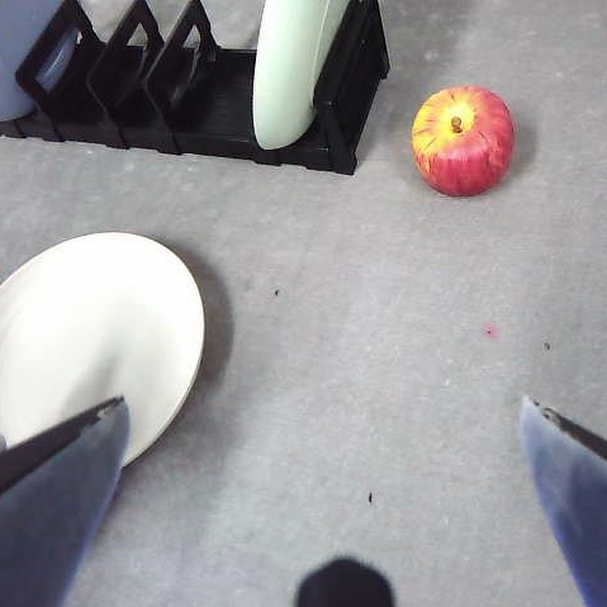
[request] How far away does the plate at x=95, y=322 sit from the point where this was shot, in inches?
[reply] 18 inches
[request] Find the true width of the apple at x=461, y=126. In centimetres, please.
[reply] 7 centimetres
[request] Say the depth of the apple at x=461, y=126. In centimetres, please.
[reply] 39 centimetres
